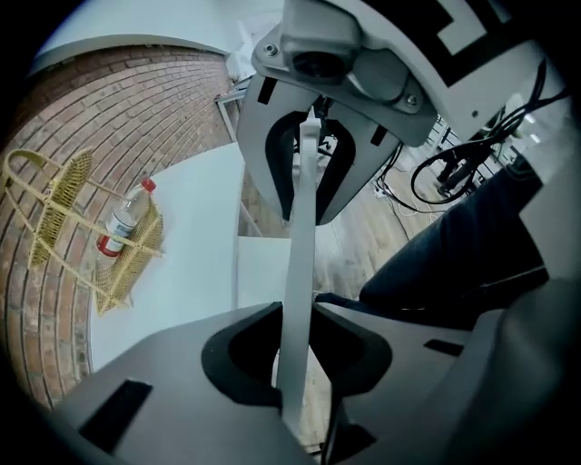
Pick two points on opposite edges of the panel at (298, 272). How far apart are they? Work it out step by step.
Physical size ~ 1.7 cm
Edge pixels: (288, 272), (312, 274)
Apparent size = sqrt((312 - 288)**2 + (274 - 272)**2) = 24 px
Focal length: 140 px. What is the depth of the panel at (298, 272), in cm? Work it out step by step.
Depth = focal length * physical size / apparent size = 140 * 1.7 / 24 = 9.9 cm
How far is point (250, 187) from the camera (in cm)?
131.8
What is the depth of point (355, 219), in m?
1.055
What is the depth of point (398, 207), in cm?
107.3
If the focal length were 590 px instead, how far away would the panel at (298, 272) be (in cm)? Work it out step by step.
Depth = focal length * physical size / apparent size = 590 * 1.7 / 24 = 41.8 cm
